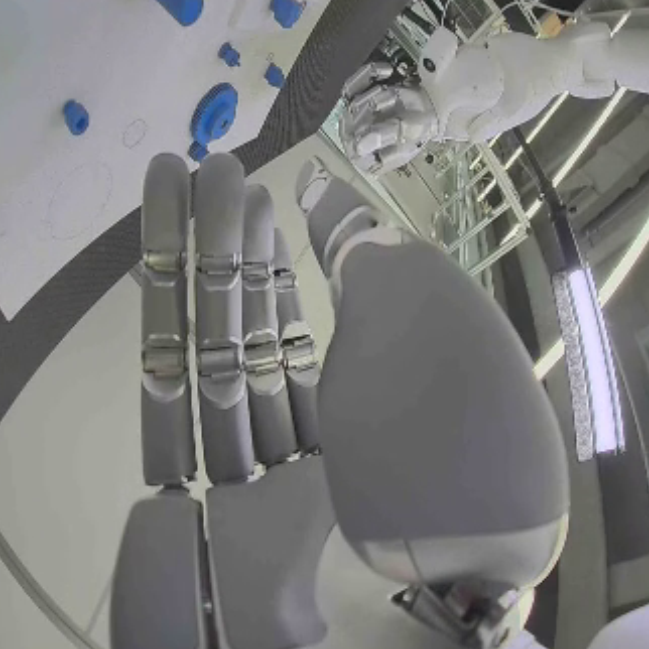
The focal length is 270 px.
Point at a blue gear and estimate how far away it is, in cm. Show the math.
Position in the image: (214, 111)
Edges: (192, 158), (228, 86)
Size in pixels = √((228 - 192)² + (158 - 86)²) = 80 px
Physical size ≈ 7.8 cm
Depth = focal length · physical size / size in pixels = 270 · 7.8 / 80 = 26.3 cm
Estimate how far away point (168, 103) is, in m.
0.189
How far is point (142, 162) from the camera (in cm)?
20.6
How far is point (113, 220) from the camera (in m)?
0.216
